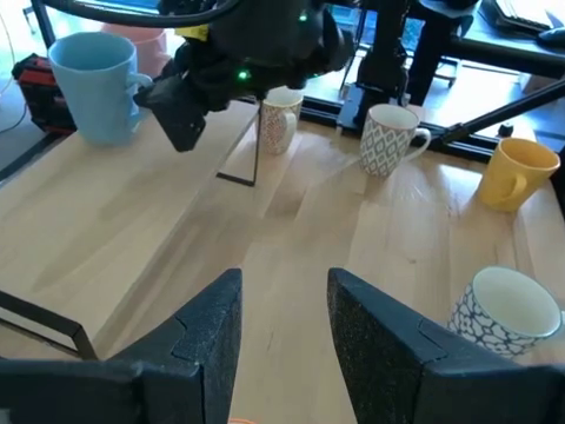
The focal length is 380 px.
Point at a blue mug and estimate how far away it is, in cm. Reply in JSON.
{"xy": [92, 57], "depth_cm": 43.8}
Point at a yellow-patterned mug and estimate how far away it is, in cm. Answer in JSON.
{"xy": [525, 163], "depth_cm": 62.0}
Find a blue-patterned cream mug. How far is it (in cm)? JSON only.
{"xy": [523, 311], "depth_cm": 40.3}
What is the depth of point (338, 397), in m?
0.41
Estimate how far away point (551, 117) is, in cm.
247.4
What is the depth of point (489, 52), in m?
1.03
